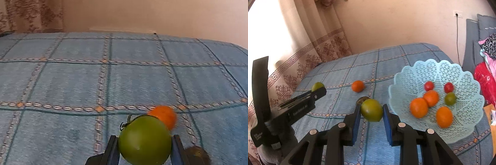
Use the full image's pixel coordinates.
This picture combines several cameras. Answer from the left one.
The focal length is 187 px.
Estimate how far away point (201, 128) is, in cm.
26.3
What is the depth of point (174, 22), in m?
1.102
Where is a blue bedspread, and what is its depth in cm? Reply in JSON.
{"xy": [40, 111], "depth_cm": 24.2}
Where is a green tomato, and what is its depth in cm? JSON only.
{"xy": [145, 146], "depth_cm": 10.8}
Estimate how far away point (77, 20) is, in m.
1.046
